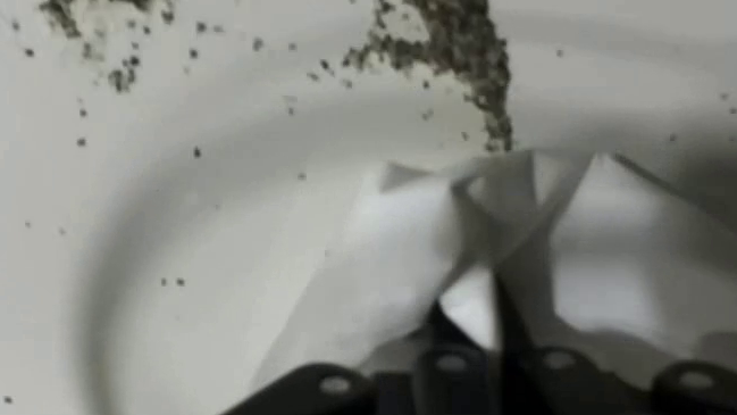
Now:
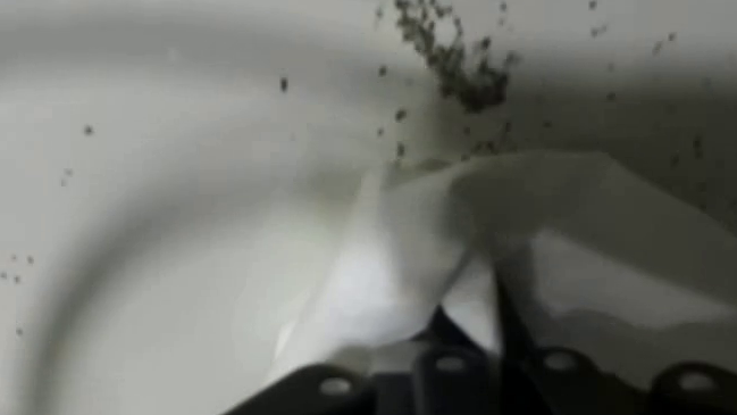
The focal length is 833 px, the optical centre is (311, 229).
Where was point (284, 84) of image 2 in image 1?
hidden
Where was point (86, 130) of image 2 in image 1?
out of view
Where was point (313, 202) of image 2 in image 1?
out of view
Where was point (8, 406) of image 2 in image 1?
out of view
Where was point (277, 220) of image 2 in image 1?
out of view
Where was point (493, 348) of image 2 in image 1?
on the gripper
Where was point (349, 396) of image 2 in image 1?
on the gripper
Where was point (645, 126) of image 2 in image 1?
out of view
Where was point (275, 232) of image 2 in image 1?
out of view
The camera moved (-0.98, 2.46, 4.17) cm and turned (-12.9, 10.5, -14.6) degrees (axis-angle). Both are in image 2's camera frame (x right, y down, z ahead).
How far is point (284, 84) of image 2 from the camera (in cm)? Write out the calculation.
Same point in image 1: hidden, so can't triangulate
Depth by eye: about 14.2 cm
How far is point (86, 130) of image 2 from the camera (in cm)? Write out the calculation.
Same point in image 1: out of view, so can't triangulate
Depth by eye: about 13.9 cm
